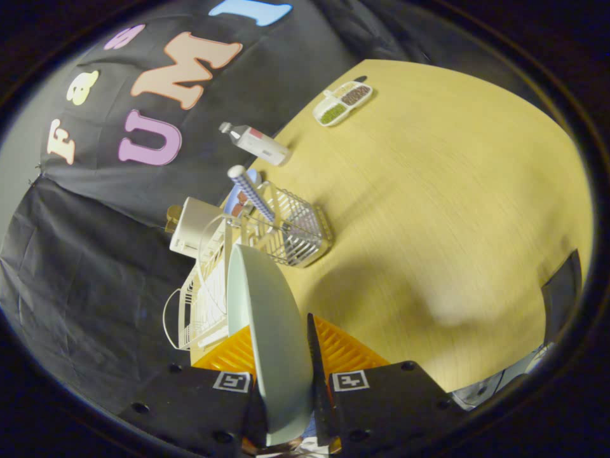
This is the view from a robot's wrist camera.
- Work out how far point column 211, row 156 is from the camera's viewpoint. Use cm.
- Somewhere near 77.7 centimetres.
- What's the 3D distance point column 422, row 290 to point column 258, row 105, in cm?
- About 79.5 centimetres.
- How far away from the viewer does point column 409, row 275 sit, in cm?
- Maybe 18.7 centimetres.
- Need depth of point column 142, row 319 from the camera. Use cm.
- About 66.6 centimetres.
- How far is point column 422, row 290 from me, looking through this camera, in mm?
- Its depth is about 170 millimetres.
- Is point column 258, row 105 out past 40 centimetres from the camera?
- yes
